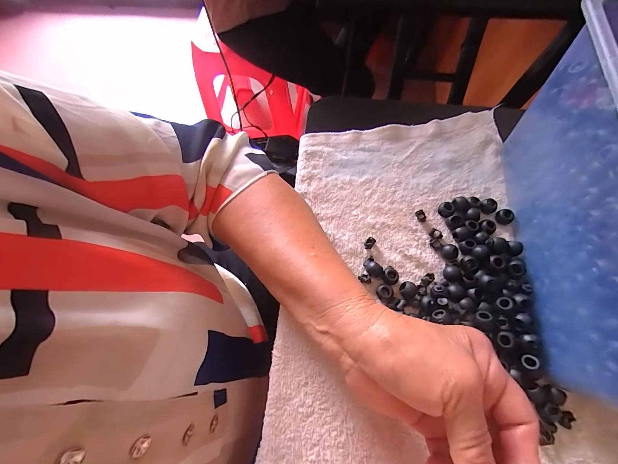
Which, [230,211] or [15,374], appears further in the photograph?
[230,211]

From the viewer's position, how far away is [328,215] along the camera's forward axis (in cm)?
29.7

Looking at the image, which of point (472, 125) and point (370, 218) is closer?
point (370, 218)

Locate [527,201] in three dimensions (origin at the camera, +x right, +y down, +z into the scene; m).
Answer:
(0.208, -0.029, 0.271)

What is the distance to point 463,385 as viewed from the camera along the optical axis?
0.498 feet

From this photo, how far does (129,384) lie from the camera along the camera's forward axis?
178mm

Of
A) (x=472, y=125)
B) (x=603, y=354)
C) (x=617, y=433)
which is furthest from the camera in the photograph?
(x=472, y=125)

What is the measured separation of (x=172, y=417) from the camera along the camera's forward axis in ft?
0.658

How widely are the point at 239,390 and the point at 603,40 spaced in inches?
15.91

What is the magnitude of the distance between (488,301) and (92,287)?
0.304 m

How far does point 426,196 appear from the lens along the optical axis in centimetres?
30.5

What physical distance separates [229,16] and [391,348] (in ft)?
2.866

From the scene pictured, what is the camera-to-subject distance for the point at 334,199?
30.3 centimetres

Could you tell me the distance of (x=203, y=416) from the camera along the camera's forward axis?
23.3cm

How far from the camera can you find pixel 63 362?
0.153 meters

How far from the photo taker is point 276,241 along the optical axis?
22.7 cm

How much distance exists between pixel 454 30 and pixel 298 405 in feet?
4.415

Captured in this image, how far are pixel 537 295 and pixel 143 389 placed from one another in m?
0.315

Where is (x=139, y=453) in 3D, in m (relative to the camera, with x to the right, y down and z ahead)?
(-0.106, 0.139, 0.178)

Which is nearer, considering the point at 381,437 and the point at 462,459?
the point at 462,459

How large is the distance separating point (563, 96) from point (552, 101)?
14mm

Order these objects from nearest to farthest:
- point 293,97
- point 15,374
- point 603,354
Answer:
point 15,374, point 603,354, point 293,97

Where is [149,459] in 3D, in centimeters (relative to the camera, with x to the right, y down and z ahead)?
(-10.2, 14.5, 18.1)
